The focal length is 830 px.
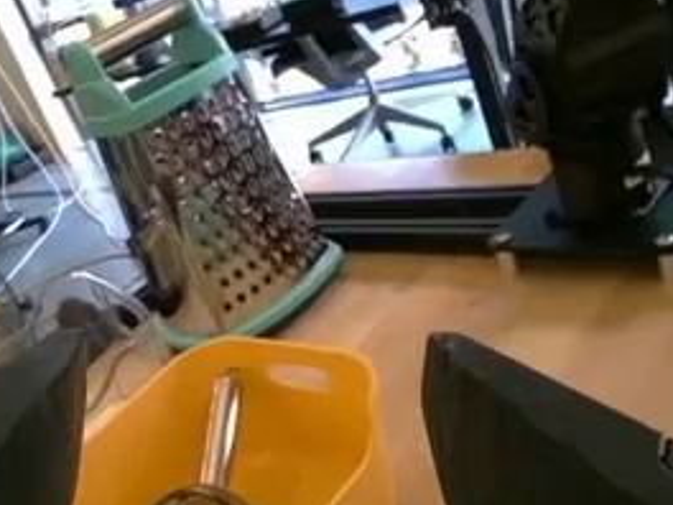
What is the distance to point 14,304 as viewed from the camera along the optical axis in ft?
8.699

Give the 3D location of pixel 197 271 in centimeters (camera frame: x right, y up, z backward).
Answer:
(-10.3, -1.4, -59.9)

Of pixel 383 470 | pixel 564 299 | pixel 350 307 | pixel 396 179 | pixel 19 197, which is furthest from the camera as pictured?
pixel 19 197

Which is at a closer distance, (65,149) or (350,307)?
(350,307)

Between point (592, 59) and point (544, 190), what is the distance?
0.152 meters

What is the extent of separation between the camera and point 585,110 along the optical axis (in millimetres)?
534

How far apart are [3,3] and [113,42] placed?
4.715 metres

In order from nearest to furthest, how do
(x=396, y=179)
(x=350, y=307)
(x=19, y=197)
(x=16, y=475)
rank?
(x=16, y=475)
(x=350, y=307)
(x=396, y=179)
(x=19, y=197)

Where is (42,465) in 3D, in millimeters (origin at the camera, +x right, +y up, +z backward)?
(-30, -22, -80)

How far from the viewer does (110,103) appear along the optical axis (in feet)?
1.815

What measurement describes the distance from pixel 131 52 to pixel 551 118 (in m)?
0.289

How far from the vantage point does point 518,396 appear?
9.0 cm

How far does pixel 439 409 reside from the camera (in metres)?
0.105

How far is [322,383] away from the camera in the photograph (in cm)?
44.7

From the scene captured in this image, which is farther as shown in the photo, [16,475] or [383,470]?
[383,470]

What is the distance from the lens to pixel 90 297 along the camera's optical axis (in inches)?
28.48

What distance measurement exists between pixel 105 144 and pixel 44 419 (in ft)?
1.778

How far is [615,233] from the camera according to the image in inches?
22.31

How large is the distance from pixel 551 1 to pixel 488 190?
0.213m

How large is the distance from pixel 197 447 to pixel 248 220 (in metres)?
0.201

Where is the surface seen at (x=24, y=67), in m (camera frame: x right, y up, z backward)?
(-1.916, 1.140, -4.796)

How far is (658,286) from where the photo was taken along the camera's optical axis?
54.3 cm

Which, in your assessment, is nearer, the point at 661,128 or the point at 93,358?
the point at 661,128
